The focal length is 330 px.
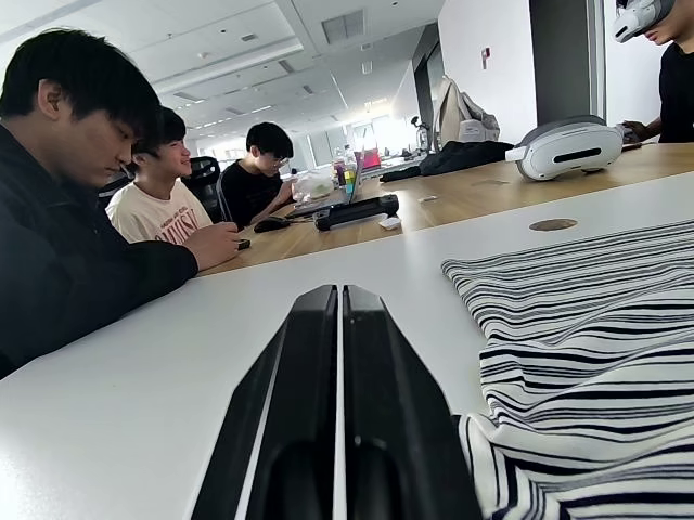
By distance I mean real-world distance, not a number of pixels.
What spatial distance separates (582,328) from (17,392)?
516mm

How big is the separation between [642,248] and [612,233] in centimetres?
5.4

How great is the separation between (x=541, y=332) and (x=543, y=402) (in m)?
0.075

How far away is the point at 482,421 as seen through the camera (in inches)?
5.82

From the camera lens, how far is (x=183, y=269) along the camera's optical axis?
1.933ft

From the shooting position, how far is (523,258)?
1.103 feet

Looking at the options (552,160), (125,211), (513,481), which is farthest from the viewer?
(125,211)

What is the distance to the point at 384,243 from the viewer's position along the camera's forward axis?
52.7 centimetres

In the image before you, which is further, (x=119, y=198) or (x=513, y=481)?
(x=119, y=198)

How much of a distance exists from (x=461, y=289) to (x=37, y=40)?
68.0 centimetres

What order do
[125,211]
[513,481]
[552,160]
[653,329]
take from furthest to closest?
[125,211]
[552,160]
[653,329]
[513,481]

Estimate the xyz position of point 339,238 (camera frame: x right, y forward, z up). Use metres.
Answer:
(-0.019, 0.648, 0.081)

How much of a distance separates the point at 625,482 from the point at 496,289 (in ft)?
0.601

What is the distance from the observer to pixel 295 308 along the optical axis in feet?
0.254

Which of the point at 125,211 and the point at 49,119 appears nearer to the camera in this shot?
the point at 49,119

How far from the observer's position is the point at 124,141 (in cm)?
54.4

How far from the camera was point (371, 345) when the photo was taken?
0.067 m

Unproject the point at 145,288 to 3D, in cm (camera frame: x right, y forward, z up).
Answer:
(-32.1, 51.9, -1.4)

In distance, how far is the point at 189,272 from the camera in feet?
1.967

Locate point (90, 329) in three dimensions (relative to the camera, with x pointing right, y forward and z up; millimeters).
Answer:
(-354, 450, -69)

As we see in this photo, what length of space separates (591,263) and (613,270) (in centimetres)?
2.1

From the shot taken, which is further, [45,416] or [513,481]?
[45,416]

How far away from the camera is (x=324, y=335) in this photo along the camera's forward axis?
0.225 ft
